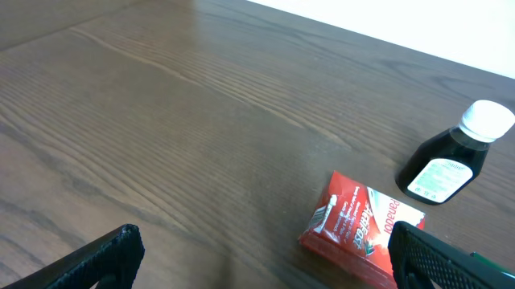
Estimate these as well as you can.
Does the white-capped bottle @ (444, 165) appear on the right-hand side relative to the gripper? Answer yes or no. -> Yes
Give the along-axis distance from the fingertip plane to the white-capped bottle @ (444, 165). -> 130 mm
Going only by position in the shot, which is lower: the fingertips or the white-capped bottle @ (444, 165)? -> The fingertips
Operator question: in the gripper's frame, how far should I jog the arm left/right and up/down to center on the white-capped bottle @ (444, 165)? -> 166 mm to the right and 47 mm down
